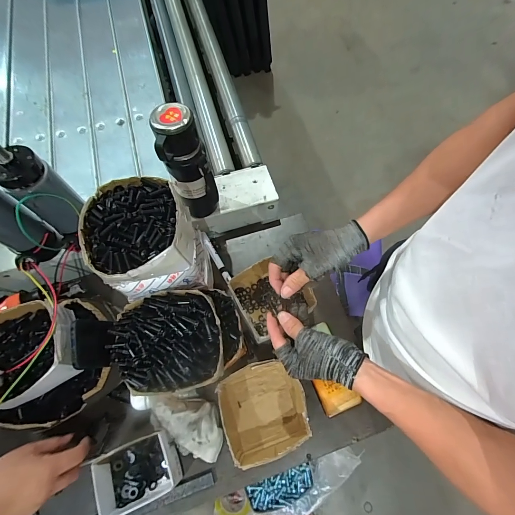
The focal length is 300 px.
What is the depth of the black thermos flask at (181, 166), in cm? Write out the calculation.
Edges: (164, 103), (202, 218)
True size ≈ 22.1 cm
Size in the image = √((202 − 164)² + (218 − 103)²) = 121 px
Distance = focal length × true size ÷ size in the image = 300 × 22.1 ÷ 121 = 54.8 cm
